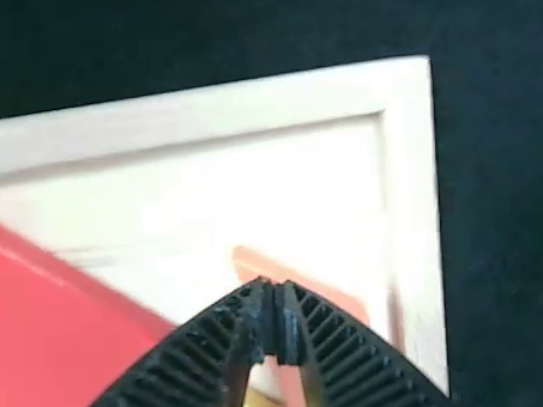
For this image, determine the depth of the surface at (507, 126). (in meters)
0.122 meters
If you measured straight from the surface at (378, 122) to the surface at (336, 159) with a ruler, what would you get? (in meters)
0.012 meters
what depth is the surface at (376, 52) at
(in meters)
0.116 meters
The surface at (58, 35) from the surface at (376, 52), distance? (in meters)
0.067 meters
What distance is the surface at (336, 159) from the camera at? (in meters)
0.124 meters
